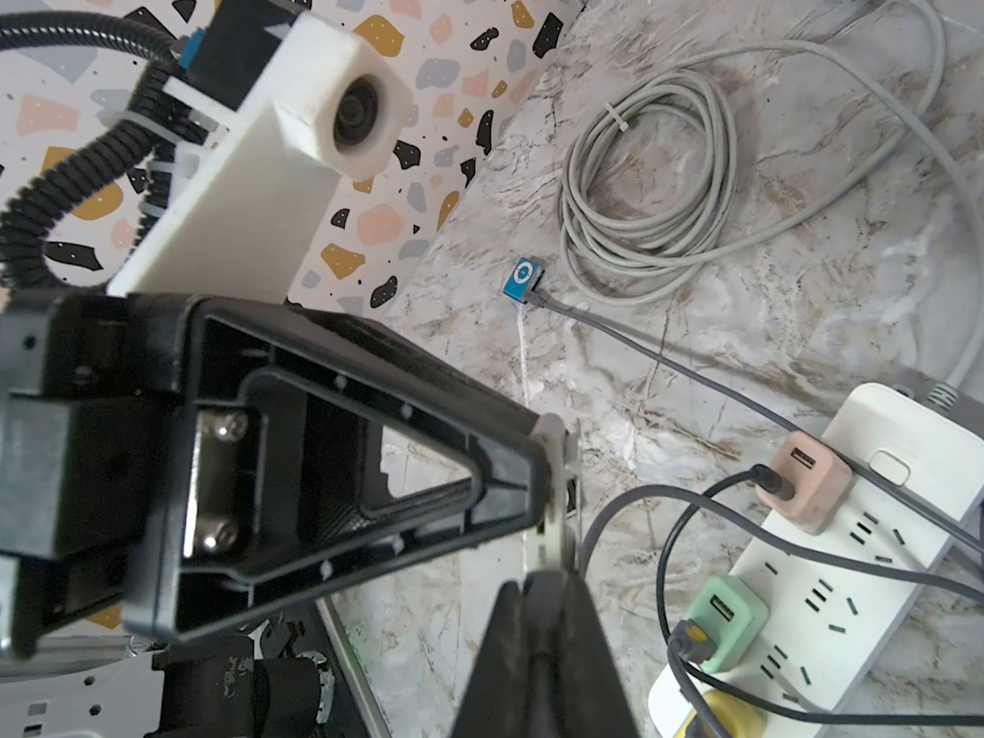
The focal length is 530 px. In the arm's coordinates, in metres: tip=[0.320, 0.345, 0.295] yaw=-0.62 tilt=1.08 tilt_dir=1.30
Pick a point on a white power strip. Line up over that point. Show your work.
White power strip: at (836, 610)
Going straight down, the gripper lands at: (811, 623)
Gap right in the image ≈ 0.014 m
Gap up in the image ≈ 0.005 m
Image right, in the arm's axes = (cos(yaw), sin(yaw)) = (cos(-0.62), sin(-0.62)) = (0.814, -0.581)
Image up, in the arm's axes = (-sin(yaw), cos(yaw)) = (0.581, 0.814)
Move = gap right × image right + gap up × image up = 0.014 × (0.814, -0.581) + 0.005 × (0.581, 0.814) = (0.014, -0.004) m
Target = tip + move = (0.320, 0.345) + (0.014, -0.004) = (0.334, 0.341) m
Length of the move = √(0.014² + (-0.004)²) = 0.015 m
Already lined up (within 0.02 m)? 0.015 < 0.02, so yes
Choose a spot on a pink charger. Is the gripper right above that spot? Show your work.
Pink charger: at (816, 475)
Going straight down, the gripper lands at: (811, 623)
Gap right in the image ≈ 0.024 m
Gap up in the image ≈ 0.060 m
Image right, in the arm's axes = (cos(yaw), sin(yaw)) = (cos(-0.62), sin(-0.62)) = (0.814, -0.581)
Image up, in the arm's axes = (-sin(yaw), cos(yaw)) = (0.581, 0.814)
Move = gap right × image right + gap up × image up = 0.024 × (0.814, -0.581) + 0.060 × (0.581, 0.814) = (0.054, 0.035) m
Target = tip + move = (0.320, 0.345) + (0.054, 0.035) = (0.374, 0.380) m
Length of the move = √(0.054² + 0.035²) = 0.064 m
Lined up (within 0.02 m)? 0.064 ≥ 0.02, so no
